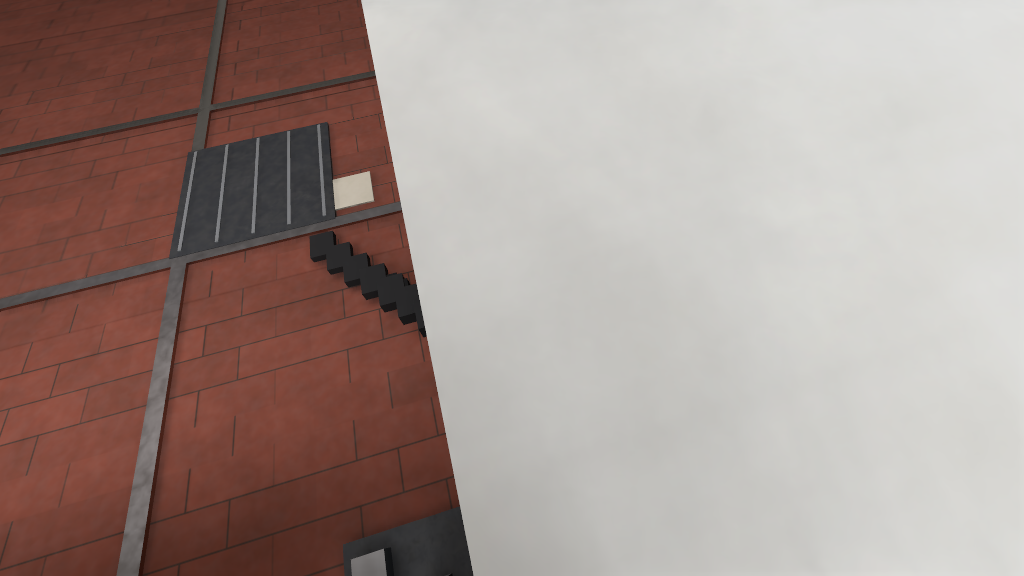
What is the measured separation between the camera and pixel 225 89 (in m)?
2.629

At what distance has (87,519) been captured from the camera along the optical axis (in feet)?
4.563

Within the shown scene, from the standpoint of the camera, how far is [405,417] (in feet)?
4.973

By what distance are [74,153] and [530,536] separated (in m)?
3.544

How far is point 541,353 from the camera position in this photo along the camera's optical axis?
200mm

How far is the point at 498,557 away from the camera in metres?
0.158

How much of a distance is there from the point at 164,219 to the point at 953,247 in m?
2.792

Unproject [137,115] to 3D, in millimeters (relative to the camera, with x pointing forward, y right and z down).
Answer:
(2532, -2381, -1097)

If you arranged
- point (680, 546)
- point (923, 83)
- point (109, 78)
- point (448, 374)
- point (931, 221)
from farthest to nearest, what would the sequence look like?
1. point (109, 78)
2. point (923, 83)
3. point (931, 221)
4. point (448, 374)
5. point (680, 546)

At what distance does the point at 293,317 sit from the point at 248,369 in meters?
0.265

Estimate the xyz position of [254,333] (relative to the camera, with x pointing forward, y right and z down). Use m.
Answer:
(1.723, -1.114, 0.197)

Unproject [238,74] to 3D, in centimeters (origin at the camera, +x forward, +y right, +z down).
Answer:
(270.9, -186.1, -145.2)

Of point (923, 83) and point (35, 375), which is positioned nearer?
point (923, 83)

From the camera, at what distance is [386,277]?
1.707 m

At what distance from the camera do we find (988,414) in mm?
176

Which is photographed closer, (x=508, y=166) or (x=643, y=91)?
(x=508, y=166)

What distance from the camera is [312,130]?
2.349 metres

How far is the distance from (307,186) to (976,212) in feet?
7.809

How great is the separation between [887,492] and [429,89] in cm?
35.7

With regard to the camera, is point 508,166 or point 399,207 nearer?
point 508,166

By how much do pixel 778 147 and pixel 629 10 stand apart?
0.639ft

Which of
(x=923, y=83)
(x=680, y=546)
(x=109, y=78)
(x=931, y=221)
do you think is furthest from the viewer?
(x=109, y=78)

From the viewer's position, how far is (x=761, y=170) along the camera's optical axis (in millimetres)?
254
